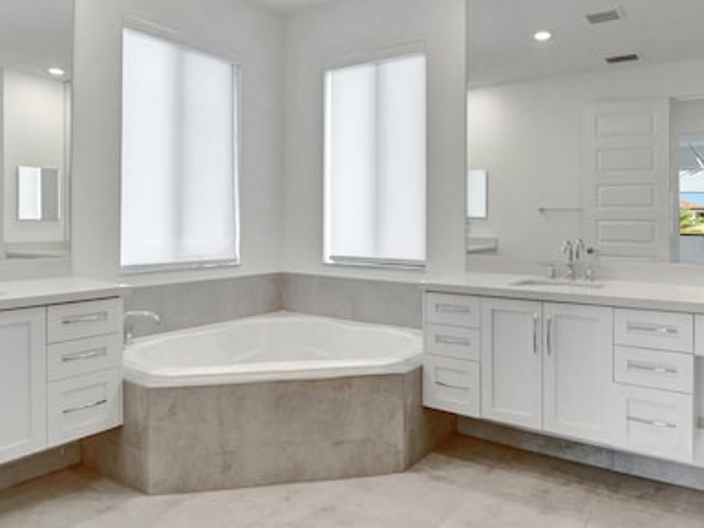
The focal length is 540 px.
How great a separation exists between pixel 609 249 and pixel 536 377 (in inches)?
32.4

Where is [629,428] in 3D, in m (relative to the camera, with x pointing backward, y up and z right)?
(-2.26, -0.70, 1.20)

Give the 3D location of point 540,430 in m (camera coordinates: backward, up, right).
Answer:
(-2.50, -0.77, 0.89)

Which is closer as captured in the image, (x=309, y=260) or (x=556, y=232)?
(x=556, y=232)

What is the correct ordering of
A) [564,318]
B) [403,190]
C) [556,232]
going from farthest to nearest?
[403,190] → [556,232] → [564,318]

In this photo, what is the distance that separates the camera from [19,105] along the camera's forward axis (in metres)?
2.76

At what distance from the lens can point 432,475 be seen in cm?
268

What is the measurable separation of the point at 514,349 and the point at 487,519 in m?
0.74

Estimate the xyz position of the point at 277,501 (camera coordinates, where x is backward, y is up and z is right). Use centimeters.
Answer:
(-251, -102, -31)

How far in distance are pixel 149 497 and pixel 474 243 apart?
206cm

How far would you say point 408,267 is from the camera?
11.3 ft

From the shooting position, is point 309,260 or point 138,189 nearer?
point 138,189

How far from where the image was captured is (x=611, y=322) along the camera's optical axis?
2275 millimetres

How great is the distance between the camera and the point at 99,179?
3050 mm

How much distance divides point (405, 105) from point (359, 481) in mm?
2224

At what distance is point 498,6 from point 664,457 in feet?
8.15

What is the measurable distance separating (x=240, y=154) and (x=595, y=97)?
2.30 meters

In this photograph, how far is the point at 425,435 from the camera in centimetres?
291

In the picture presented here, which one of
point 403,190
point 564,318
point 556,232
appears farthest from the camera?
point 403,190

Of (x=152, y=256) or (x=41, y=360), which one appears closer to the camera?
(x=41, y=360)

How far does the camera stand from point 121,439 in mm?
2765

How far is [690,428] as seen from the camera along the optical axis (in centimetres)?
212

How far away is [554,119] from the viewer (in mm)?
2846
